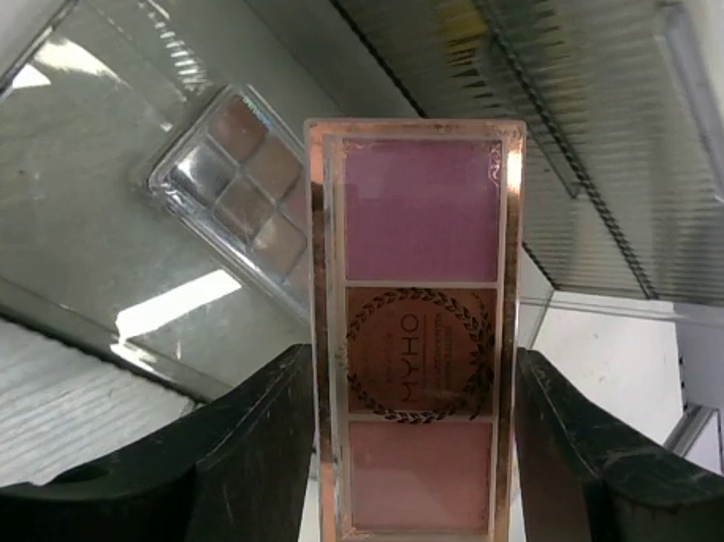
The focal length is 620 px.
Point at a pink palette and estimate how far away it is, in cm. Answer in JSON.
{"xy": [415, 198], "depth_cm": 13.4}
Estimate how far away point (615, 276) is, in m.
0.28
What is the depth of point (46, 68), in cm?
18.7
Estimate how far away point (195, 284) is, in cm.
22.9
